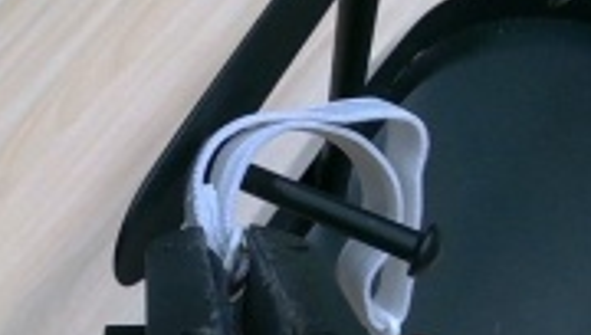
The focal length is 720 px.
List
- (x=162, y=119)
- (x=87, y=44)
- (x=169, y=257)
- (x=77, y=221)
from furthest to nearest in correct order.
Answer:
(x=87, y=44) → (x=162, y=119) → (x=77, y=221) → (x=169, y=257)

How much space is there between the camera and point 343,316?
85mm

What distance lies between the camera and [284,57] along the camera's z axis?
130mm

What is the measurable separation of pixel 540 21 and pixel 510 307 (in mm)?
150

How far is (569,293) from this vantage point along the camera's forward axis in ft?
1.013

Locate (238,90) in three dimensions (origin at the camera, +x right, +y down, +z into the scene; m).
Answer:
(-0.009, -0.011, 0.107)

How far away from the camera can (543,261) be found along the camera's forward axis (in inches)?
12.45

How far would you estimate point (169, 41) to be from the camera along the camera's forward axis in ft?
1.265

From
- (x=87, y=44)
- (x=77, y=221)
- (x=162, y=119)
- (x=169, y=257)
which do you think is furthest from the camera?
(x=87, y=44)

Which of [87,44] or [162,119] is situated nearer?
[162,119]

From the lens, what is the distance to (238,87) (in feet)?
0.350

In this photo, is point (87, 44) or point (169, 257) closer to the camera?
point (169, 257)

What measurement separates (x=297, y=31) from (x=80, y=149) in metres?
0.238

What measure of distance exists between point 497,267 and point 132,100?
0.191m

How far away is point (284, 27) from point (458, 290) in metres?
0.203

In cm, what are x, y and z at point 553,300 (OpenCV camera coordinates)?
(10.2, 5.5, 30.7)

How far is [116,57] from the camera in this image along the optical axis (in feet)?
1.248

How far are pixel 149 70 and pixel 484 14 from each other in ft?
0.546

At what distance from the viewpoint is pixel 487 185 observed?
0.334 meters

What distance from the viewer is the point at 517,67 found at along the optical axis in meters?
0.367

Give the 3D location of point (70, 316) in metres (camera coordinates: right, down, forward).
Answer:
(-0.101, 0.067, 0.304)

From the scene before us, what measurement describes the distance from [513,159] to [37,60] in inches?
9.67
